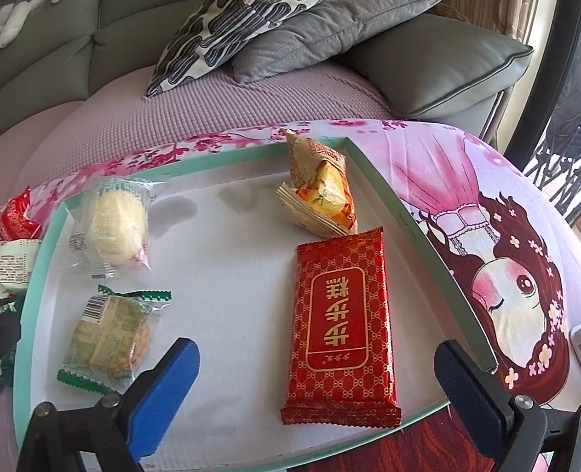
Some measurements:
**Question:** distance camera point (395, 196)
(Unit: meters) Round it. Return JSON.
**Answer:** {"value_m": 0.20}

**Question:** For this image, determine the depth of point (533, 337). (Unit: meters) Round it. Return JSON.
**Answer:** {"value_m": 0.14}

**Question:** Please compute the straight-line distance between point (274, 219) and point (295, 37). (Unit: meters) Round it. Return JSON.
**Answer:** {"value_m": 0.35}

